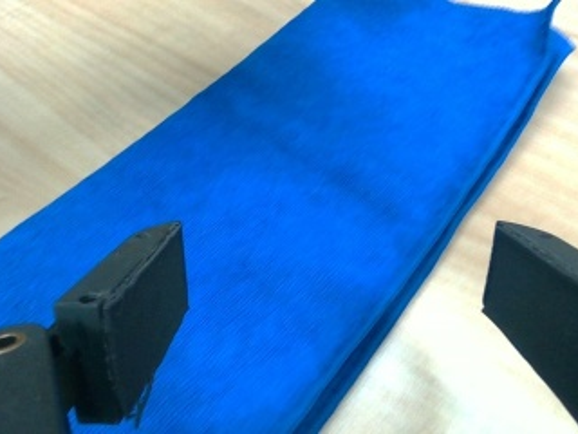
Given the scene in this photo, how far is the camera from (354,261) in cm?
15.9

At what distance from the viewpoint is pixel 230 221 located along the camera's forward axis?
174 mm

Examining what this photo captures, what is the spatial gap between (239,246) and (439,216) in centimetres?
8.7

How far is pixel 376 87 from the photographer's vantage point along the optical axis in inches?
8.17

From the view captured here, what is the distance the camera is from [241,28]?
26.2cm

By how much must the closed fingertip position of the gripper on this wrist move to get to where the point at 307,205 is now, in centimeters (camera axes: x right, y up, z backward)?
(-0.4, 1.2, -6.2)

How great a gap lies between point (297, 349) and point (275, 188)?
0.237ft

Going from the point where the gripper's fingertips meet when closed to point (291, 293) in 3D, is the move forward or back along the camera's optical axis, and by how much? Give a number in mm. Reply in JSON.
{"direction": "forward", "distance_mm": 42}

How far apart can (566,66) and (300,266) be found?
0.625 feet

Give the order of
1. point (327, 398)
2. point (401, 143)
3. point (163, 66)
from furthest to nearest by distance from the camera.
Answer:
1. point (163, 66)
2. point (401, 143)
3. point (327, 398)

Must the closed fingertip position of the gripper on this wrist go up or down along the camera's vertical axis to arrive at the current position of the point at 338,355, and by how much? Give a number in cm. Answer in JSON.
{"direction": "down", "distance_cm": 4.3}

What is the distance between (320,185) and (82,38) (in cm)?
21.3

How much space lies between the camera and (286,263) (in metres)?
0.161

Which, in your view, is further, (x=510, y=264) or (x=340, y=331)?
(x=340, y=331)

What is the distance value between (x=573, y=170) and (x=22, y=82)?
12.46 inches

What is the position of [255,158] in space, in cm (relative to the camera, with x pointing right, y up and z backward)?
(-1.6, 2.8, -19.1)

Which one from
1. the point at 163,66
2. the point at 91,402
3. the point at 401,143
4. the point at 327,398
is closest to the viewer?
the point at 91,402

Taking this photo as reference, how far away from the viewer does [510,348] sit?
137mm

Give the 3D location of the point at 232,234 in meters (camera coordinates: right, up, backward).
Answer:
(-0.024, -0.007, -0.170)

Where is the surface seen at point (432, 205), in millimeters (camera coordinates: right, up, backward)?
(63, 5, -169)

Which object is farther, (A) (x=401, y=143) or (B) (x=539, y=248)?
(A) (x=401, y=143)

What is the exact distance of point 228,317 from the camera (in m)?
0.151

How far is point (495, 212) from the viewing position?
0.167 meters

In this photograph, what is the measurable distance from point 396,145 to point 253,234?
0.081m

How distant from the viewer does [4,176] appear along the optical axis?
0.688 ft

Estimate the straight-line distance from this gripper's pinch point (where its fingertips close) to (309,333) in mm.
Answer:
50

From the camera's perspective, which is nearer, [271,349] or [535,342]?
[535,342]
